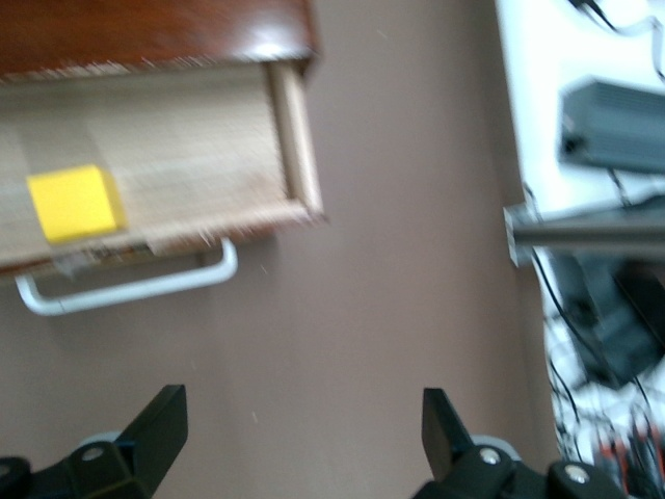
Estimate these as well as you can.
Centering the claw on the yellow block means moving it 17.9 cm to the left and 8.2 cm up.
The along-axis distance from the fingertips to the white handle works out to 18.9 cm.
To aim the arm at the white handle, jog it 9.3 cm to the left and 1.7 cm up.
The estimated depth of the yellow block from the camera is 29.3 cm.
